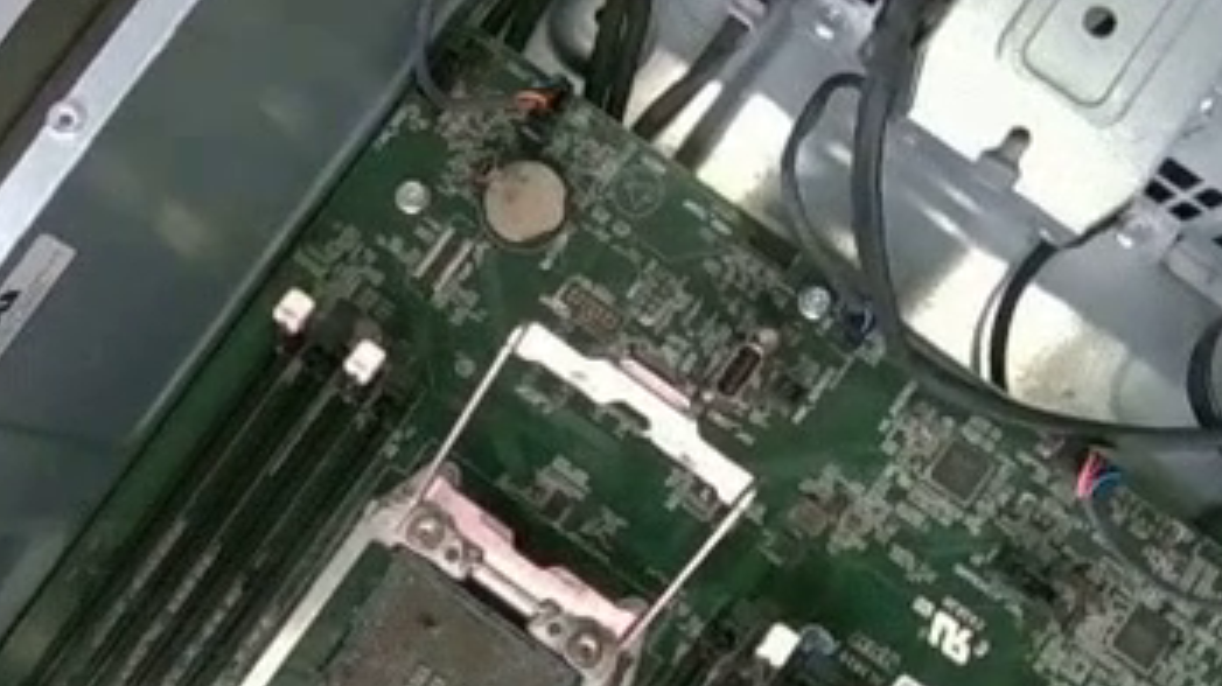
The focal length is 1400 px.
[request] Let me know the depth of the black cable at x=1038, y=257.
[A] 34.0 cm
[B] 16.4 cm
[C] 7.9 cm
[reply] A
